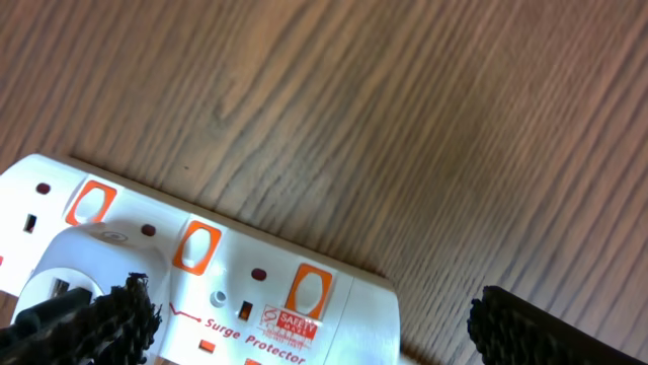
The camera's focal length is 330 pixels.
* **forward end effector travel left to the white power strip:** 3.5 cm.
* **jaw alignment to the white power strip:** 2.2 cm to the left; 3.7 cm down.
